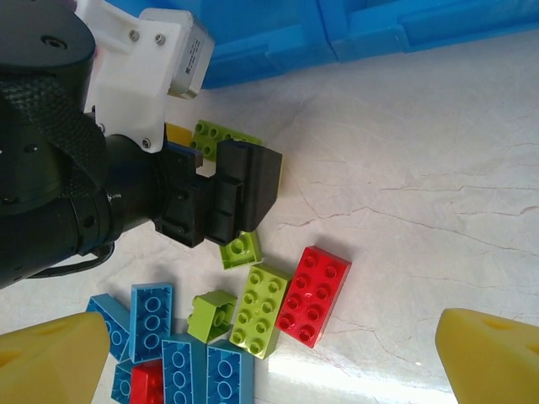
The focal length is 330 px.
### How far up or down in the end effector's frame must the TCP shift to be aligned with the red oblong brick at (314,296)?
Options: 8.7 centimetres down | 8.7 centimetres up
8.7 centimetres down

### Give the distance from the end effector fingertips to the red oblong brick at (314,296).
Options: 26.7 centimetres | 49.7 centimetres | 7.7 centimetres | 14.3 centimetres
14.3 centimetres

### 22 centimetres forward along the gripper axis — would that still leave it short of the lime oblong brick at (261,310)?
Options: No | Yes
No

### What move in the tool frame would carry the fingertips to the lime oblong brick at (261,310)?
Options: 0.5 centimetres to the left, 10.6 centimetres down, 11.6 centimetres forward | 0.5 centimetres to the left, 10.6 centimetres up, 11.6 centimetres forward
0.5 centimetres to the left, 10.6 centimetres down, 11.6 centimetres forward

